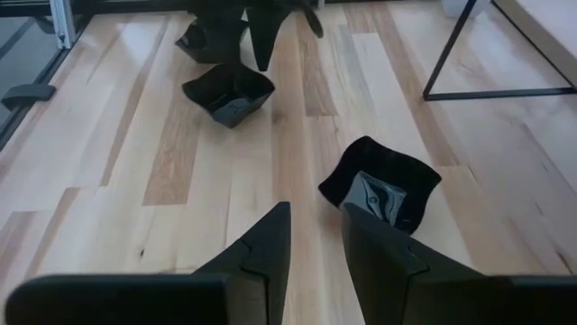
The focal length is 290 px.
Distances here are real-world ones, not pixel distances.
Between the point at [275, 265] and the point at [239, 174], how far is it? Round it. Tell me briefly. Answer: roughly 10 inches
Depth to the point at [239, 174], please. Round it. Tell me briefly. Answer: Somewhere near 12 inches.
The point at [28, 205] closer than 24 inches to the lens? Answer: Yes.
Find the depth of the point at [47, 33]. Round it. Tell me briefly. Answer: 19 inches from the camera.
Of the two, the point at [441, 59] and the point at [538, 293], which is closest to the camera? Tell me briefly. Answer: Looks like the point at [538, 293].
